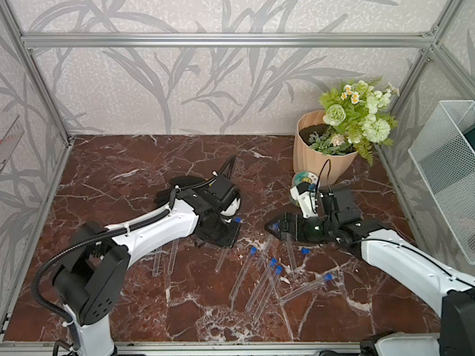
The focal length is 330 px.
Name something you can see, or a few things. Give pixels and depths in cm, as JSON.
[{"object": "white wire mesh basket", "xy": [443, 152], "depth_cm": 104.6}, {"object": "green white artificial flowers", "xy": [351, 128], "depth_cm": 88.2}]
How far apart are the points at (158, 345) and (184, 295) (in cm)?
13.0
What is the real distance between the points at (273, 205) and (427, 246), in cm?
47.3
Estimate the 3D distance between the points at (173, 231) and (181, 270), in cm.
36.4
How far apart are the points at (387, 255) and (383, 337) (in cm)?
22.3
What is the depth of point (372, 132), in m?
0.866
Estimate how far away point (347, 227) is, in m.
0.648
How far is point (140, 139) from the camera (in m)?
1.229
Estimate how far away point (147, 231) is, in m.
0.536
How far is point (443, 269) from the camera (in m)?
0.497
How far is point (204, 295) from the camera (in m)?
0.866
